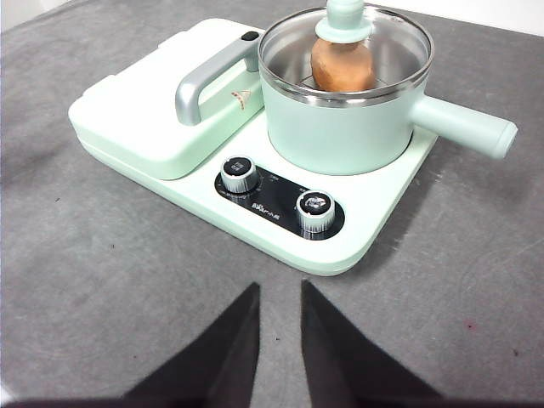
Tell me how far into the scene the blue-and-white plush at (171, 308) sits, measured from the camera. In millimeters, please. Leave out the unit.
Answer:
not in this picture
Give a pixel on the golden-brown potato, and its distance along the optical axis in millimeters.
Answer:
(343, 67), 349 mm
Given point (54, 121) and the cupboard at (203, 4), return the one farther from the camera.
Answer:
can't see any cupboard
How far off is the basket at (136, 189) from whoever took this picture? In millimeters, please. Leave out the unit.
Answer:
can't see any basket
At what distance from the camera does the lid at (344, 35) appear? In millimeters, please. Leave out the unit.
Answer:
326
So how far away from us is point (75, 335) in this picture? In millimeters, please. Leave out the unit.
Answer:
344
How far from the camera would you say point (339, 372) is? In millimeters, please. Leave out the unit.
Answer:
74
